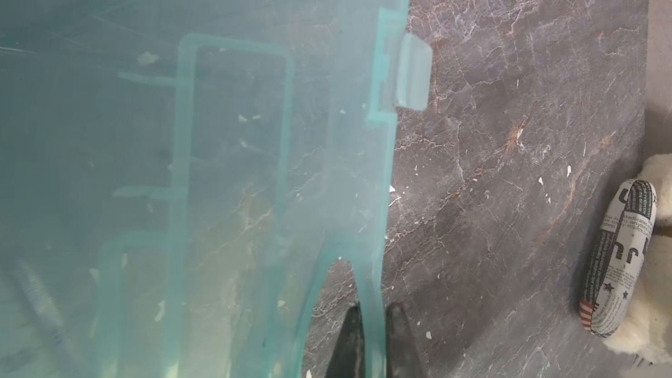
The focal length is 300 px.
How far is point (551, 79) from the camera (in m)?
0.253
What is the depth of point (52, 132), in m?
0.095
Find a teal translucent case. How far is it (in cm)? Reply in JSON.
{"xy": [185, 60], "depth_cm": 11.1}
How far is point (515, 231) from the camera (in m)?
0.246
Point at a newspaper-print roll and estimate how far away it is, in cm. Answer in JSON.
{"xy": [630, 216], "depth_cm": 30.5}
